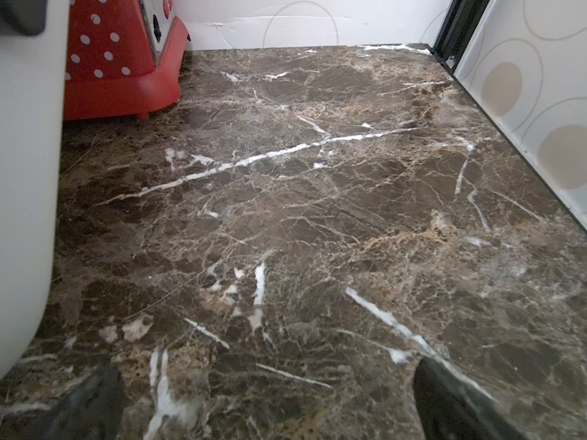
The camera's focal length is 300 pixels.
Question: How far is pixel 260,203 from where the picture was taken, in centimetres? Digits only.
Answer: 22.1

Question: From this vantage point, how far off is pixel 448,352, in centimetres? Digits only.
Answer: 17.4

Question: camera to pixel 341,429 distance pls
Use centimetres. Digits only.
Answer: 14.9

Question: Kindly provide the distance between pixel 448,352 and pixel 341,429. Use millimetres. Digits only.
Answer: 71

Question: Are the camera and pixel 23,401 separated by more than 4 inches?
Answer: Yes.

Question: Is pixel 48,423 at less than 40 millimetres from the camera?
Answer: No.

